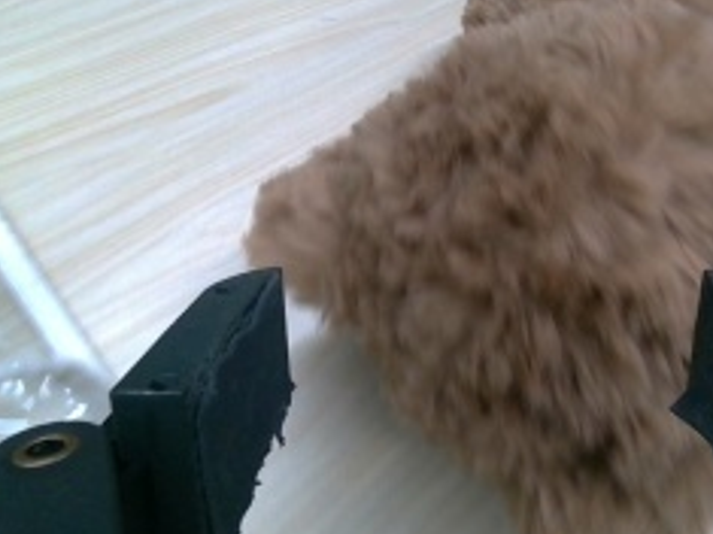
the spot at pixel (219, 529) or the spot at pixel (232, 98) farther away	spot at pixel (232, 98)
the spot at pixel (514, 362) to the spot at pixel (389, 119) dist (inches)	2.9
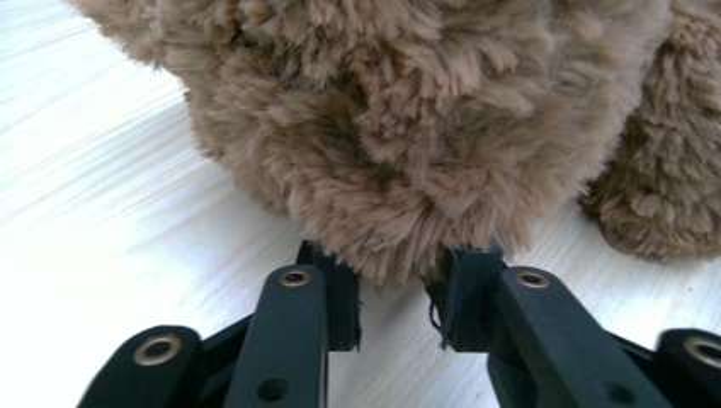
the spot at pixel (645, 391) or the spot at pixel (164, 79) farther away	spot at pixel (164, 79)
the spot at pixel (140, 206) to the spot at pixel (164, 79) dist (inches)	3.4
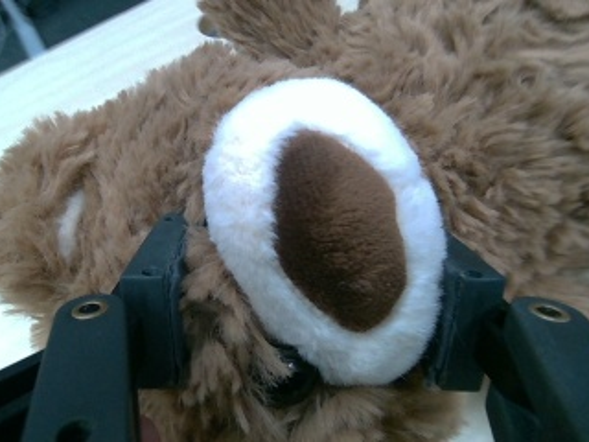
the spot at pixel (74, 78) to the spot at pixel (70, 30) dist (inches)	64.2
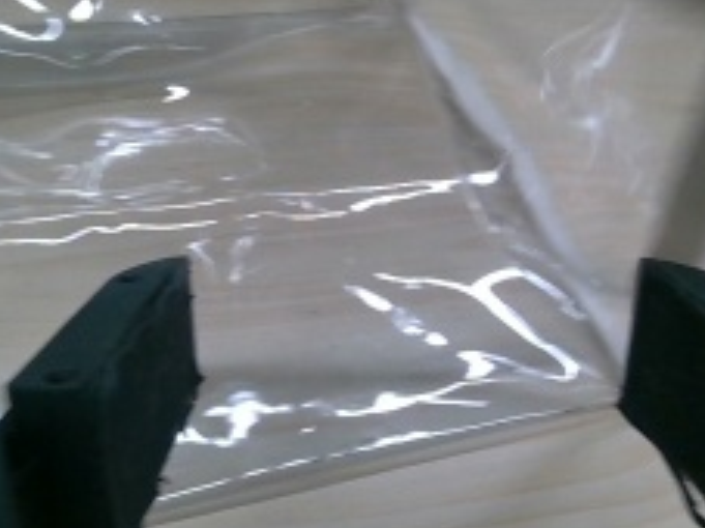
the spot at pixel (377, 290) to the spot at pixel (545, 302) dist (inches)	2.2
